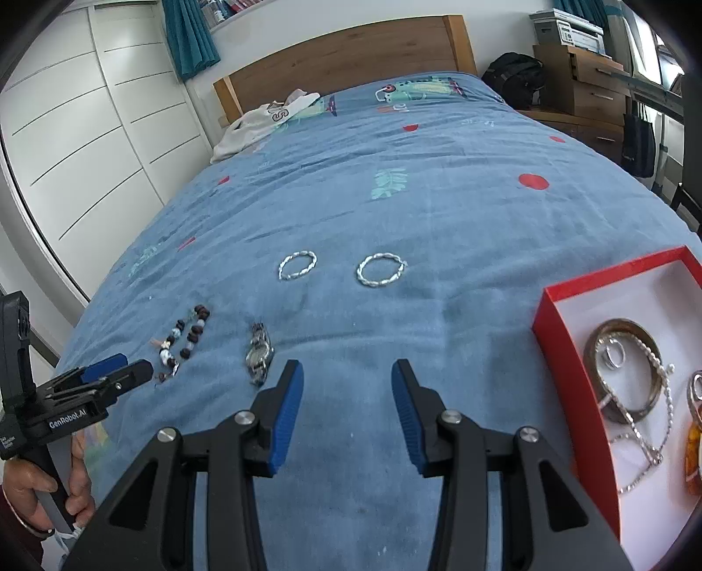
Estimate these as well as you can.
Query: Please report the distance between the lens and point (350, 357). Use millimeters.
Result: About 174 mm.
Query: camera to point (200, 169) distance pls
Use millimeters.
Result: About 1492 mm.
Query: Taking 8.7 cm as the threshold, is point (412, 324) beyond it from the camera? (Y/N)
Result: Y.
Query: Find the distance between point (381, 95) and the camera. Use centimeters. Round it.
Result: About 92 cm.
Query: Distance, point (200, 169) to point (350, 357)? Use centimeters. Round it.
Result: About 188 cm.
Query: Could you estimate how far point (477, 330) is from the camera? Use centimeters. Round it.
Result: About 16 cm.
